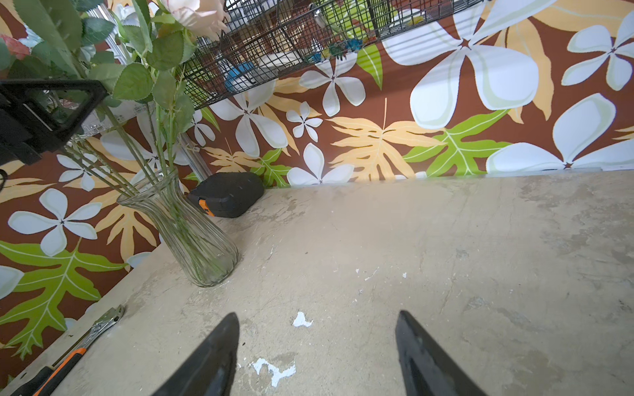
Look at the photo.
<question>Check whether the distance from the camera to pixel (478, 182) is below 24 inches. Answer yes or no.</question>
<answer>yes</answer>
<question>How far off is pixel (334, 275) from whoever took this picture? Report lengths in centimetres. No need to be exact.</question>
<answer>The depth is 37 centimetres.</answer>
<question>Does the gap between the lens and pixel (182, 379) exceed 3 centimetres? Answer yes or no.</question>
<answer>yes</answer>
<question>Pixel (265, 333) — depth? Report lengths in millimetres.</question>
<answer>Roughly 331 millimetres from the viewpoint.</answer>
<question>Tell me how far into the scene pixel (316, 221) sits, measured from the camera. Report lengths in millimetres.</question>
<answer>Around 495 millimetres.</answer>
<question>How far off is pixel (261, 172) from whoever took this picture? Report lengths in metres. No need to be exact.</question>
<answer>Its depth is about 0.74 metres.</answer>
